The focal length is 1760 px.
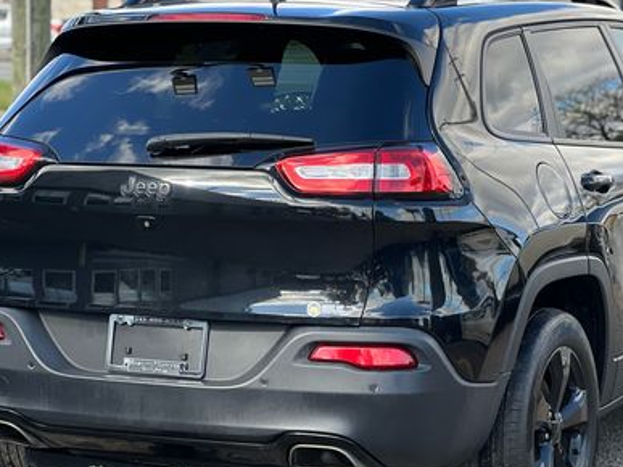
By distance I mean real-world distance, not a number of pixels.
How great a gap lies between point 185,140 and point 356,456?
100cm

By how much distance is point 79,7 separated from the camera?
77471 mm

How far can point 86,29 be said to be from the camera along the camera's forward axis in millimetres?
5324

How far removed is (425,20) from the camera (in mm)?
5160

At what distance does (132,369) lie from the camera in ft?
16.3

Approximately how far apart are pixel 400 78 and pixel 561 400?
48.3 inches

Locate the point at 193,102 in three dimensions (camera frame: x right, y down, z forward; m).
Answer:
(-0.33, -0.37, 5.01)

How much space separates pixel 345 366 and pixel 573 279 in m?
1.18

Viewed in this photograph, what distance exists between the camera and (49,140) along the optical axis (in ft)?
17.0

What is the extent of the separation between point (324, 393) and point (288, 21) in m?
1.08

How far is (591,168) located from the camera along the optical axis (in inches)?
226

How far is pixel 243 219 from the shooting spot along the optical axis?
4.86m

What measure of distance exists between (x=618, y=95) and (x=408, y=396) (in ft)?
6.28

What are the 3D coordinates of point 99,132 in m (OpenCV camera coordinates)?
(-0.61, -0.29, 5.11)

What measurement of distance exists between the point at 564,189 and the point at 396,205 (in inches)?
35.8

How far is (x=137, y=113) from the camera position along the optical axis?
5.09 meters

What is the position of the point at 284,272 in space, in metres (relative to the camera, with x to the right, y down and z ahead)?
(-0.07, 0.11, 4.83)

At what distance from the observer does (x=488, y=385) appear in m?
4.97
